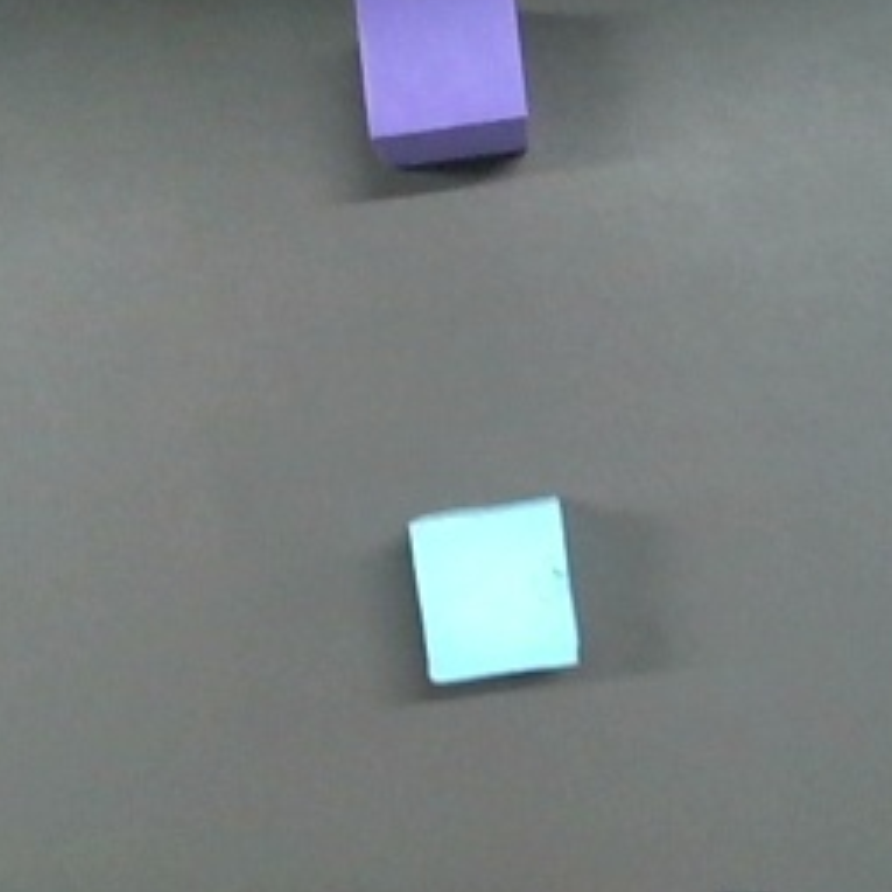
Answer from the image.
A caption banner slides in from one edge of the photo. From which edge, top or bottom, must it come to cover the purple block at pixel column 446, row 75 before the light blue block at pixel column 491, row 564? Answer: top
With y pointing up, when moving the mouse from the purple block at pixel column 446, row 75 to the light blue block at pixel column 491, row 564, is the vertical offset negative or positive? Answer: negative
